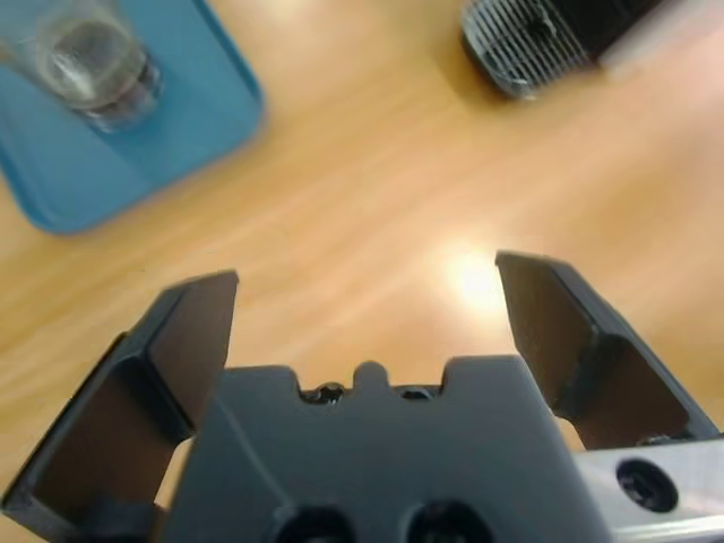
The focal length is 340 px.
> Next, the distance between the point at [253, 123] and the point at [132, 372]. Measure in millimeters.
207 mm
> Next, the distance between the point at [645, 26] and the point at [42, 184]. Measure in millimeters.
403 mm
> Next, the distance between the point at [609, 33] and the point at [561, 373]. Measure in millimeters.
256 mm
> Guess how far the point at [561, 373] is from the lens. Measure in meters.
0.086 m
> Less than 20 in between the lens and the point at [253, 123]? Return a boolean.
true
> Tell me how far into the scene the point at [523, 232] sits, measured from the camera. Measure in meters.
0.246 m
